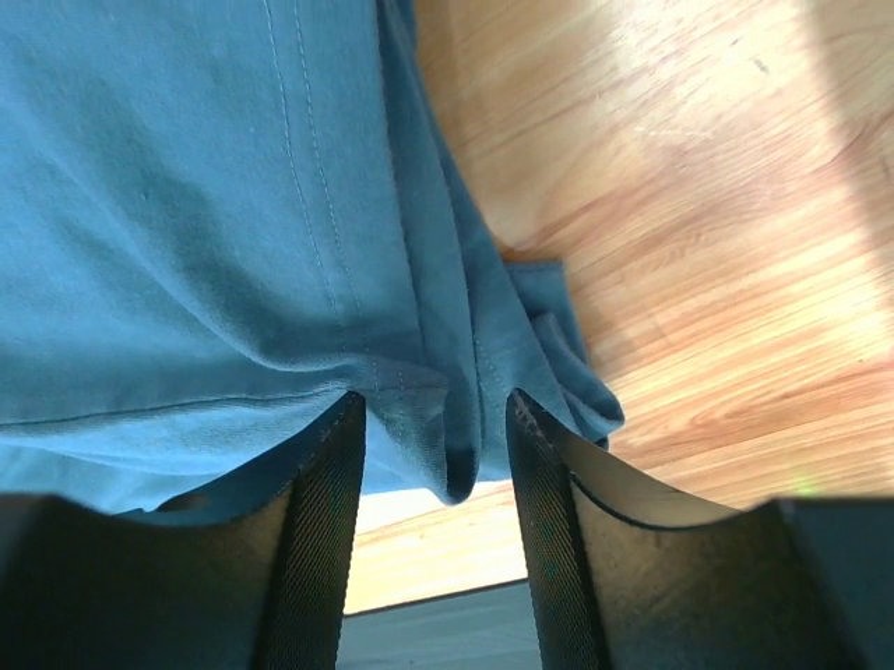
Query: How far must I translate sideways so my jaws align with the shirt near (253, 210)? (in inches) Use signs: + is left.
Result: 1.8
Query: Distance from the jaw tips to the shirt near (253, 210) along the approach axis? (in inches)
Result: 1.2
